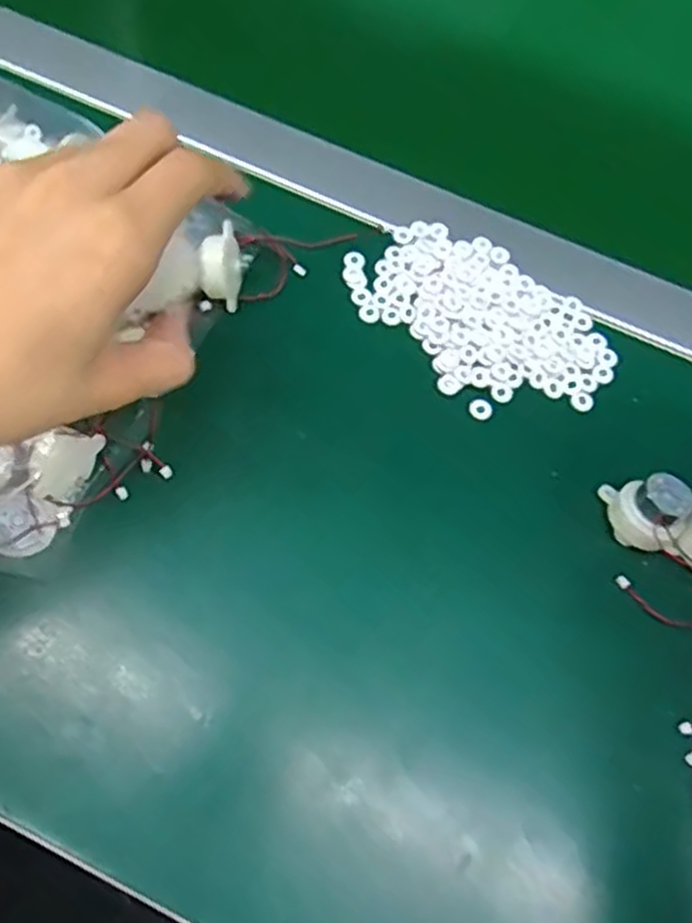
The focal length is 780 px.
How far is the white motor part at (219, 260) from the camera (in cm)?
39.7
